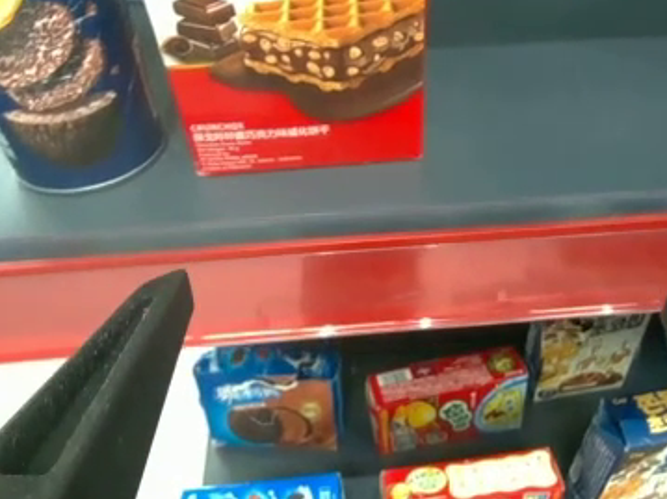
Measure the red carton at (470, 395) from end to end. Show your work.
Real size ≈ 14.2 cm
Edge pixels: (370, 414), (527, 385)
Size in the image = sqrt((527 - 370)^2 + (414 - 385)^2) = 160 px
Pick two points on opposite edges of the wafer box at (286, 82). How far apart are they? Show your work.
Real size ≈ 9.1 cm
Edge pixels: (170, 82), (422, 82)
Size in the image = 422 - 170 = 252 px
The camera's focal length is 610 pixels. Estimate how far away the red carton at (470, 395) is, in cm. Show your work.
Distance = focal length * real size / size in the image = 610 * 14.2 / 160 = 54.1 cm
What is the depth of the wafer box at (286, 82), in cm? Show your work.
Distance = focal length * real size / size in the image = 610 * 9.1 / 252 = 22.0 cm
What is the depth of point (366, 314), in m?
0.236
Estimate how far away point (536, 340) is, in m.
0.547
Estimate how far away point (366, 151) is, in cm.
24.5
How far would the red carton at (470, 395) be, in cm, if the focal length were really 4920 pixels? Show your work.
Distance = focal length * real size / size in the image = 4920 * 14.2 / 160 = 436.6 cm
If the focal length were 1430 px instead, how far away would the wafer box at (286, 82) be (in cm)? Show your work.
Distance = focal length * real size / size in the image = 1430 * 9.1 / 252 = 51.6 cm
